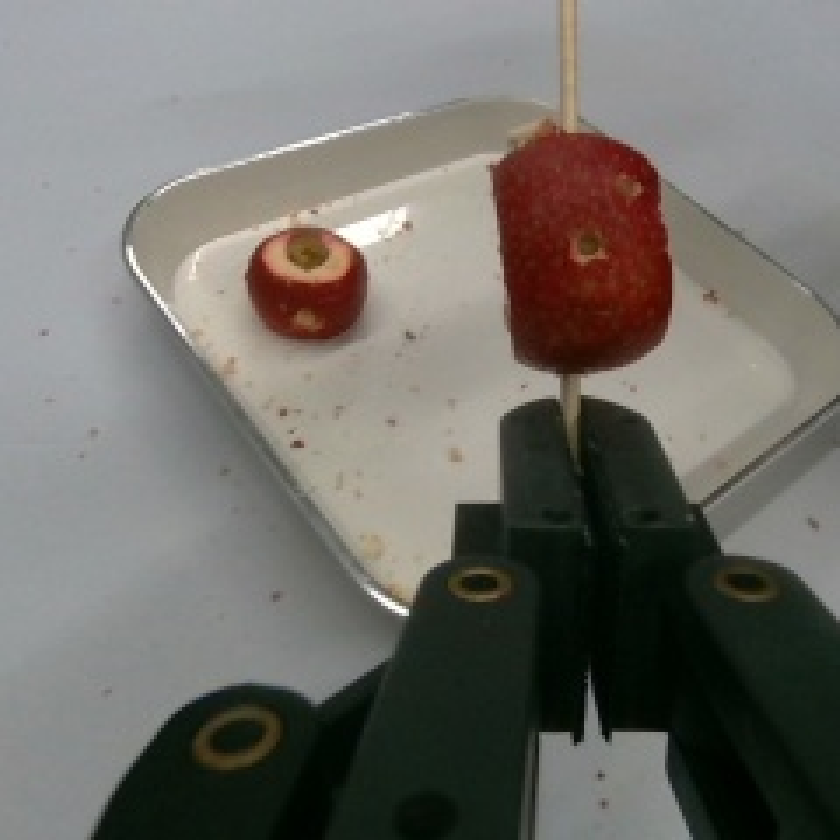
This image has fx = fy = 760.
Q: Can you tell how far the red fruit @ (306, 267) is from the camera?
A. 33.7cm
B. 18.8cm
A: B
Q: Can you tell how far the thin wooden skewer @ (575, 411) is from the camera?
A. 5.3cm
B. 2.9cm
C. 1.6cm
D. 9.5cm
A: D
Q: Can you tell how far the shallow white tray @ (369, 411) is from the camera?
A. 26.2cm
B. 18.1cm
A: B
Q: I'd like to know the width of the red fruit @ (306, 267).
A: 2.8cm
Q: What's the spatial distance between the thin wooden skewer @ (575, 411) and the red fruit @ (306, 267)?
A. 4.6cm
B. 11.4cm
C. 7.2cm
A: B
